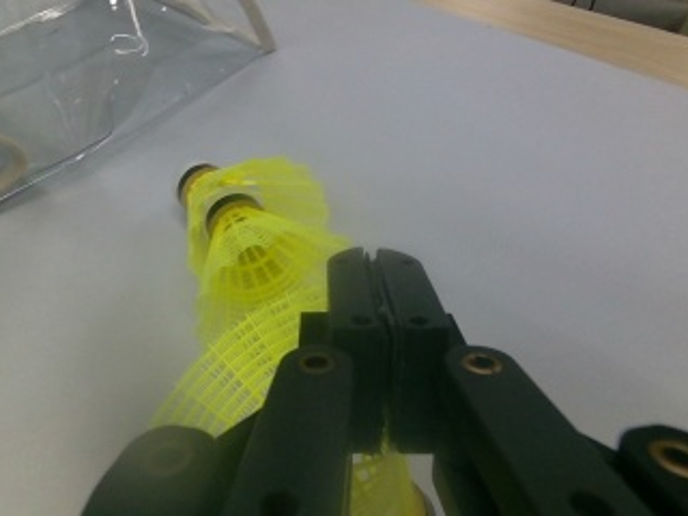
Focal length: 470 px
The point at (377, 233) sits 228 mm from the camera.
The point at (123, 213) sits 242 mm from the camera.
The point at (631, 317) sits 195 mm from the camera.
The point at (280, 44) sits 335 mm from the camera.
The point at (332, 319) sits 85 mm from the camera.
The point at (471, 420) sits 63 mm from the camera.
The point at (338, 244) is at a depth of 204 mm.
